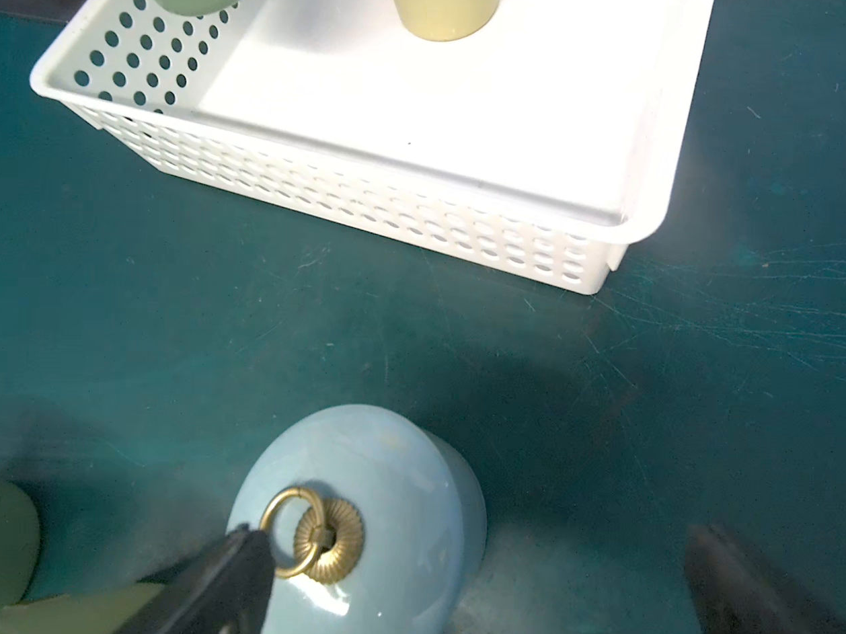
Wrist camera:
Am I, at my fingertips, closer than 10cm to the pale blue canister at (384, 550)? Answer yes or no.
Answer:
Yes
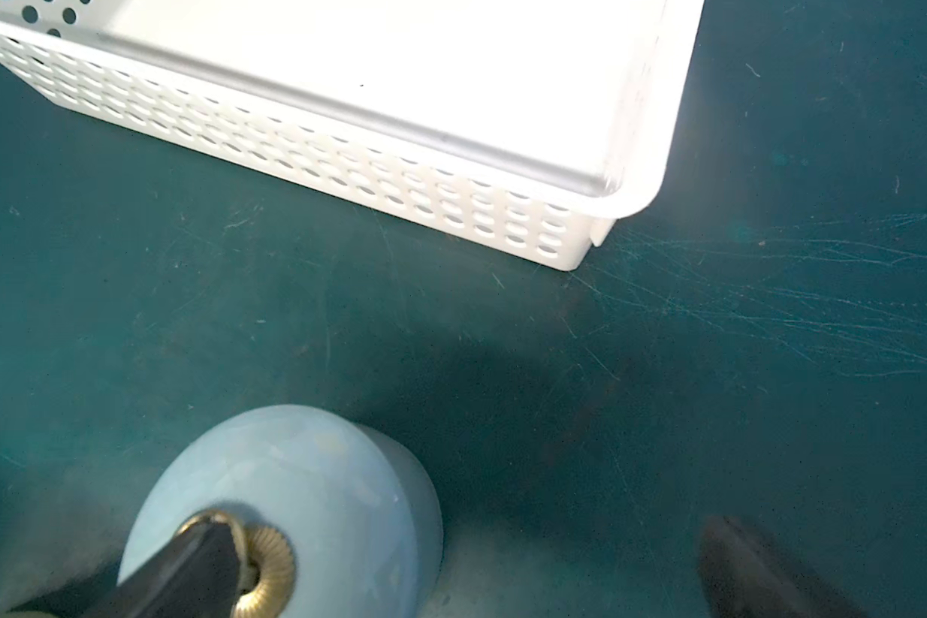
Am I, at my fingertips, closer than 4cm to the pale blue canister at (300, 544)? Answer yes or no.
Answer:
No
